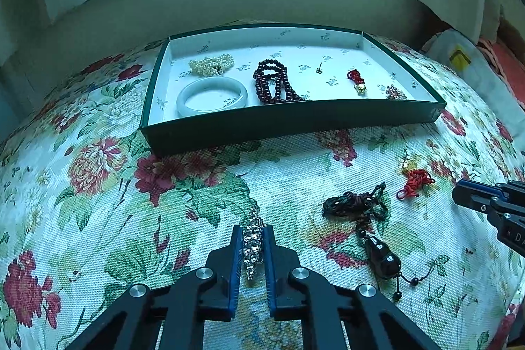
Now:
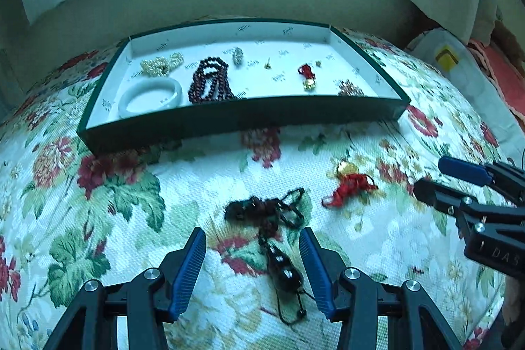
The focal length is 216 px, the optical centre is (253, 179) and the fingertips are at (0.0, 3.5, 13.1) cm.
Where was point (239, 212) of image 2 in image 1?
[339, 208]
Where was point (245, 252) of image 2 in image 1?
[346, 246]
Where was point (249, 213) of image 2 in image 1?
[346, 209]
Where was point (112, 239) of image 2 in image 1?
[198, 248]
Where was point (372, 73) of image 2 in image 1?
[408, 78]
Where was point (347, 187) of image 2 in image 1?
[415, 181]
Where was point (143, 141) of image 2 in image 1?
[215, 142]
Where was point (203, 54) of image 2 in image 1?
[251, 56]
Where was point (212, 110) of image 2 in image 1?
[287, 110]
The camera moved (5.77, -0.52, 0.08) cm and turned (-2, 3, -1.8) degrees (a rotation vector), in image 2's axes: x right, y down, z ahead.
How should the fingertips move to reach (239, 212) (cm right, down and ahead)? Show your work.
Same point in image 1: (339, 208)
Lens distortion: small
Without the rotation = (339, 208) rotated by (2, -3, 1.8) degrees = (325, 202)
Parallax in x = 325 − 239 = 86 px
Pixels from centre = 325 − 253 = 72 px
Depth = (focal length × move right − pixels from centre × move ahead) ÷ parallax = (216 × 5.77 − 72 × 0.08) ÷ 86 = (1246.32 − 5.76) ÷ 86 = 1240.56 ÷ 86 = 14.4 cm
Right of the camera = (x − centre x) × depth ÷ focal length = (239 − 253) × 14.4 ÷ 216 = -0.9 cm
Down from the camera = (y − centre y) × depth ÷ focal length = (212 − 179) × 14.4 ÷ 216 = 2.2 cm
Offset = (right, down, depth) − fingertips = (-0.9, 2.2, 14.4) − (0.0, 3.5, 13.1) = (-0.9, -1.3, 1.3) cm
Is that point where the fingertips would close? no
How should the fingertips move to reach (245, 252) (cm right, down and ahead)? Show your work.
Same point in image 1: (346, 246)
Lens distortion: too large to triangulate
Estimated depth ≈ 13.0 cm
Right of the camera ≈ -0.4 cm
Down from the camera ≈ 4.6 cm
Offset = (right, down, depth) − fingertips = (-0.4, 4.6, 13.0) − (0.0, 3.5, 13.1) = (-0.4, 1.1, -0.1) cm
Is that point where the fingertips would close? maybe
